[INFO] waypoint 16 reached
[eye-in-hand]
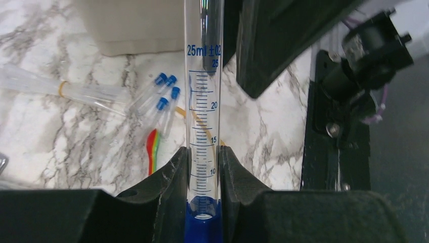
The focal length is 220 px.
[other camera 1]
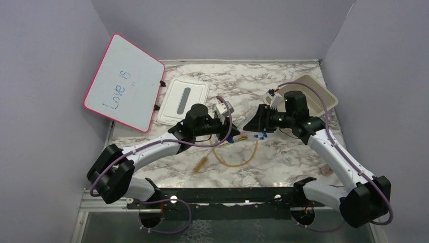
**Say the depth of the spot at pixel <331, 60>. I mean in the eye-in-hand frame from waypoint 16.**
Approx. 460mm.

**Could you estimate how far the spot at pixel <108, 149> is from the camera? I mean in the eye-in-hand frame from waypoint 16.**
Approx. 286mm.

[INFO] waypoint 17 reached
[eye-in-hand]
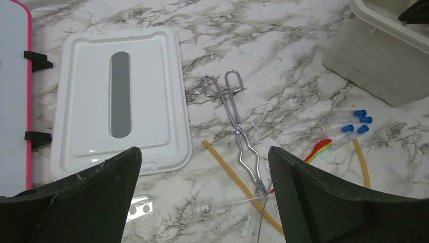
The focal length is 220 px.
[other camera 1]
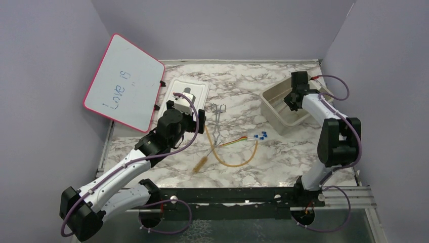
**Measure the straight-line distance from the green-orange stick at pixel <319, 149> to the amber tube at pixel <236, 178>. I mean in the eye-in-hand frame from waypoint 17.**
Approx. 150mm.

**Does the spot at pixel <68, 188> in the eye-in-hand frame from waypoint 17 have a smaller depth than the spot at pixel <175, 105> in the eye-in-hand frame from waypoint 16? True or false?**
True.

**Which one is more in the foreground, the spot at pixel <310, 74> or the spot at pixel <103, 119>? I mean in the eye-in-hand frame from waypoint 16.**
The spot at pixel <103, 119>.

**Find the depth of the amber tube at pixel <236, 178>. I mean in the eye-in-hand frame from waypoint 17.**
Approx. 345mm.

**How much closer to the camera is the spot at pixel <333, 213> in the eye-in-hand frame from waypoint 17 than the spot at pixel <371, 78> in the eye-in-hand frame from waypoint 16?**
241mm.

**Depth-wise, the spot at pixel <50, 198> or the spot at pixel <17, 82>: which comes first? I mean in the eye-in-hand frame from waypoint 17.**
The spot at pixel <50, 198>.

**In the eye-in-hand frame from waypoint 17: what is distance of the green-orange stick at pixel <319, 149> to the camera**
Approx. 368mm.

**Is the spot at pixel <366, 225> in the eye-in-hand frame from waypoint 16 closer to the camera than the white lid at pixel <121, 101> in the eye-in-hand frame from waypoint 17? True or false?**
True.

